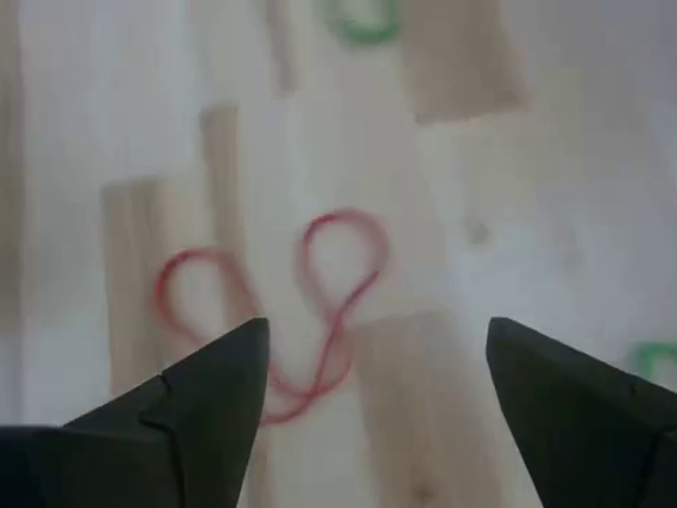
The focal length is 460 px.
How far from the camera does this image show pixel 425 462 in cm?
15.3

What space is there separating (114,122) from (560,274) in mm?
186

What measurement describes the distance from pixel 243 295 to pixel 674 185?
0.557 ft

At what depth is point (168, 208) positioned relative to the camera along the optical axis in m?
0.178

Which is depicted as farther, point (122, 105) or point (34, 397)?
point (122, 105)

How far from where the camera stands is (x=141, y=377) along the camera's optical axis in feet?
0.532

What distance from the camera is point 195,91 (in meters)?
0.191

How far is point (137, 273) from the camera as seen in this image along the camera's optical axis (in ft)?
0.565

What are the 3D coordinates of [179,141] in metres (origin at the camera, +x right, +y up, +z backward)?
(-0.064, 0.045, -0.186)

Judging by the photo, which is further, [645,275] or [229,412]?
[645,275]

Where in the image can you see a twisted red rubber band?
[334, 330]

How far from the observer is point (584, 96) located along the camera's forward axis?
0.187 metres

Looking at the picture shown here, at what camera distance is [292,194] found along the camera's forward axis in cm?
17.9

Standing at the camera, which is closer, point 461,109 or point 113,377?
point 113,377

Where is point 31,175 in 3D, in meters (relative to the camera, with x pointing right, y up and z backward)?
(-0.124, 0.032, -0.183)

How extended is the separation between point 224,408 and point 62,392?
11.9cm

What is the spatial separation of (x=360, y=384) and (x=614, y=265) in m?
0.103

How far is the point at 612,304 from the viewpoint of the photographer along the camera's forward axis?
0.165 meters
